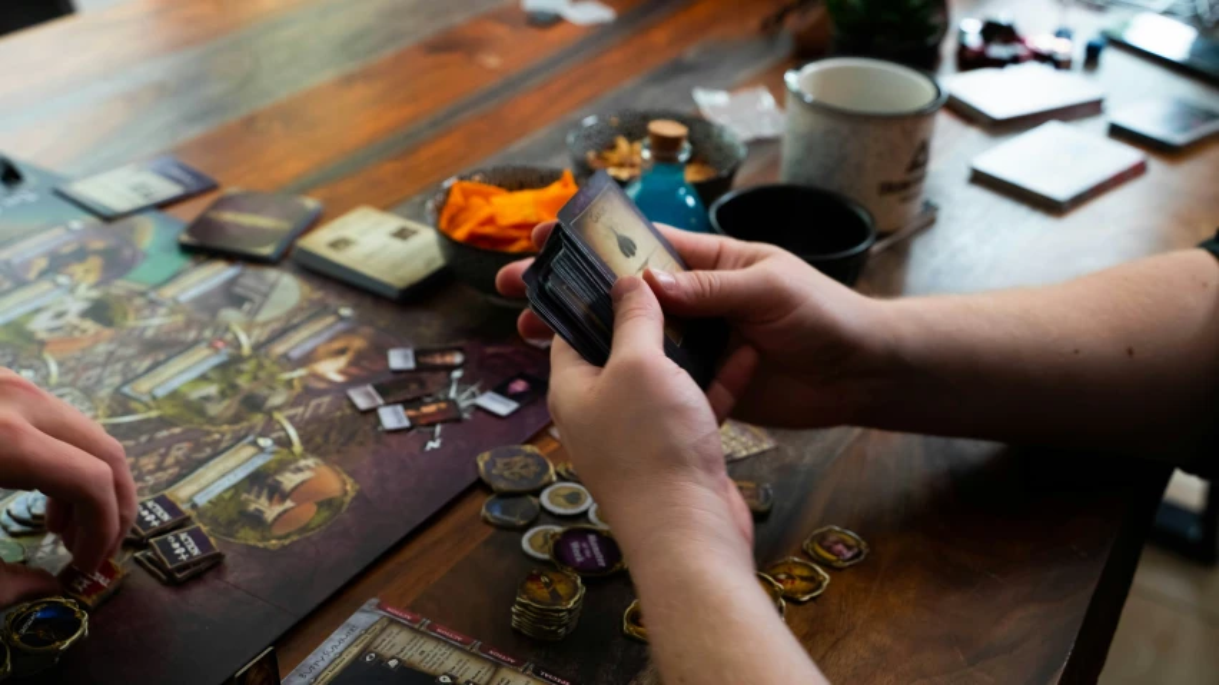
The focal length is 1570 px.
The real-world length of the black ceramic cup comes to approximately 88 mm.
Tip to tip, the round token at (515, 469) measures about 36 mm.
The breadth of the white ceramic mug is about 104 mm.
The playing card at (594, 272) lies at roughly 686 mm from the camera.
